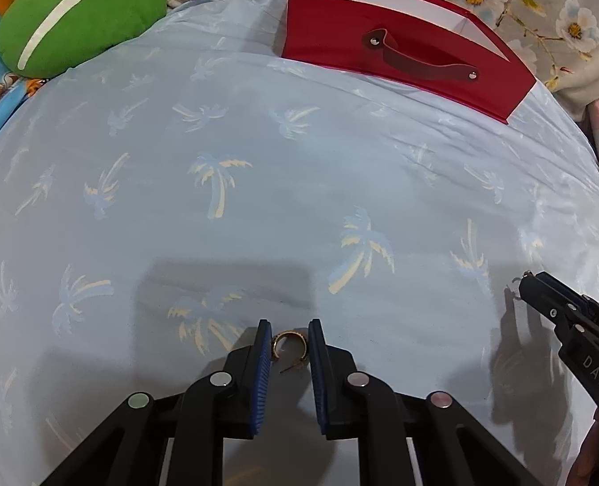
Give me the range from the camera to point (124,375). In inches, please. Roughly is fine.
4 in, roughly.
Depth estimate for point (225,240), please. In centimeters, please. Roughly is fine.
Point (225,240) sits about 15 cm away.
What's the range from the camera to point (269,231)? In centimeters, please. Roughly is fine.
The camera is 15 cm from point (269,231).
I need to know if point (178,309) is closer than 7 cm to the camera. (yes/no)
no
